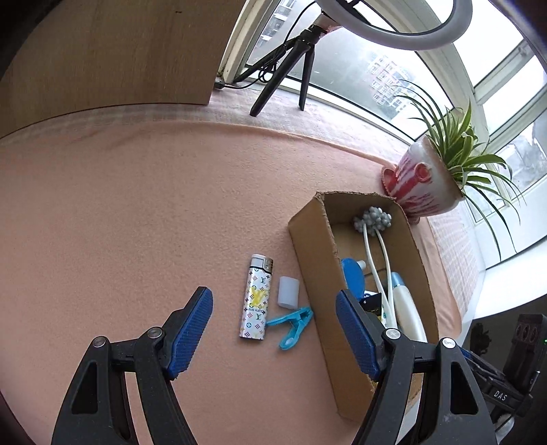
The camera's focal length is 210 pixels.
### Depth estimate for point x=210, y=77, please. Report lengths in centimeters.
24.5 cm

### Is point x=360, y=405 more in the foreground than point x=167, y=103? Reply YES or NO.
YES

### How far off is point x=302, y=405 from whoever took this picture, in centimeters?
16.3 cm

